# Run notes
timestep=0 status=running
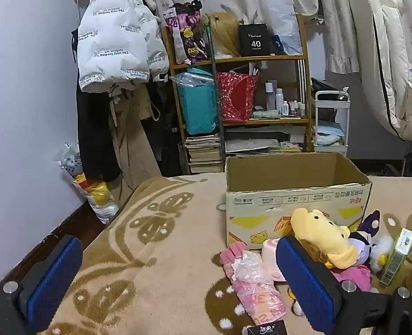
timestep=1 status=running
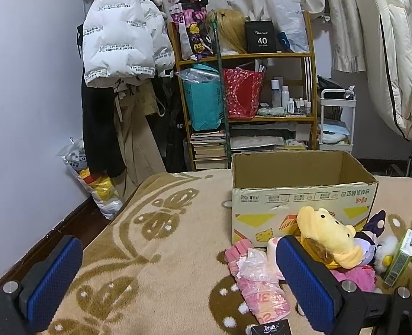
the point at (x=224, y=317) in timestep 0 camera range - 25.6 centimeters.
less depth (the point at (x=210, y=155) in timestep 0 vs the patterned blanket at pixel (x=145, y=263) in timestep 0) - The patterned blanket at pixel (x=145, y=263) in timestep 0.
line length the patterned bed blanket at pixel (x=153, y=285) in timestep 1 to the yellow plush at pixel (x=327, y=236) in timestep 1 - 25.7 centimeters.
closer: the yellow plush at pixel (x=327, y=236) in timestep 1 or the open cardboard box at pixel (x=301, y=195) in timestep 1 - The yellow plush.
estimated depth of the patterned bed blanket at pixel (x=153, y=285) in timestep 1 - 30.8 centimeters.
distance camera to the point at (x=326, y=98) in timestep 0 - 99.2 centimeters.
